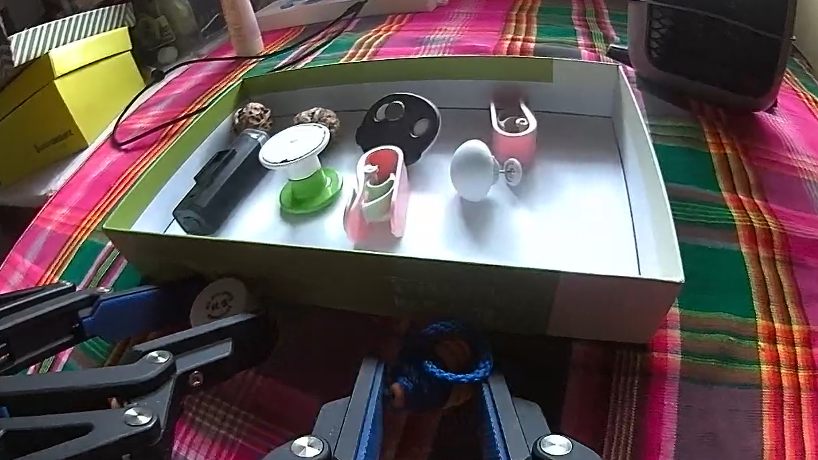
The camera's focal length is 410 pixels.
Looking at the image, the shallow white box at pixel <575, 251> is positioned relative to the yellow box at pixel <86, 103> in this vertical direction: down.
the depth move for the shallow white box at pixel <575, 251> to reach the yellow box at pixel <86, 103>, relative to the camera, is farther
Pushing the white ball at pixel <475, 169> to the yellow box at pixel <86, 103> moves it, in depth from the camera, farther
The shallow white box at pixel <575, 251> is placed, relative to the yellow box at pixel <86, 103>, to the right in this shot.
